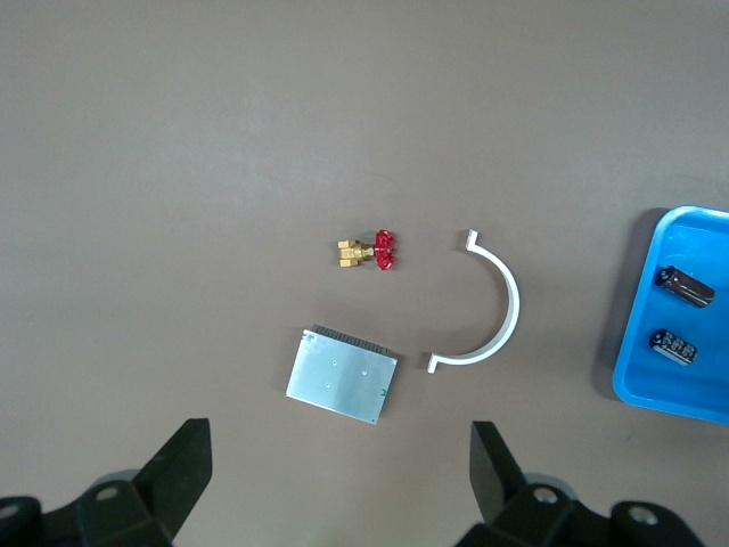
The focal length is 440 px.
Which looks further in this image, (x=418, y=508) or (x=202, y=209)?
(x=418, y=508)

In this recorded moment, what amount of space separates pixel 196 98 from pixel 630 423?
0.74m

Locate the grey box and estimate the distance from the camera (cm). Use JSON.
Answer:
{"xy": [342, 377], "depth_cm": 59.2}

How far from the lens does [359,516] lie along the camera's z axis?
2.169ft

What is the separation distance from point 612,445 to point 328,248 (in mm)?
484

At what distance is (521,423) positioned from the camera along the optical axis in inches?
24.47

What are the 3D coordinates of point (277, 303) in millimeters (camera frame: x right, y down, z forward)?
(-128, 36, 622)

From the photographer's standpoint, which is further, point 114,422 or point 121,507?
point 114,422

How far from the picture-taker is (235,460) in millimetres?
662

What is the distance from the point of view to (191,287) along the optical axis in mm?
627

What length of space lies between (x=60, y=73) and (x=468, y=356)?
2.214ft

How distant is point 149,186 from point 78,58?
7.54 inches

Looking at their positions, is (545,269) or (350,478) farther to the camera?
(350,478)

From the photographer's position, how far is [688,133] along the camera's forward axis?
1.803 feet

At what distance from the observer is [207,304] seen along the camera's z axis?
2.066 feet

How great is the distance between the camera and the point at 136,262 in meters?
0.63

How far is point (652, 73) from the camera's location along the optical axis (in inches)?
21.35

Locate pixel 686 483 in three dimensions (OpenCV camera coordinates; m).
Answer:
(0.448, 0.290, 0.617)
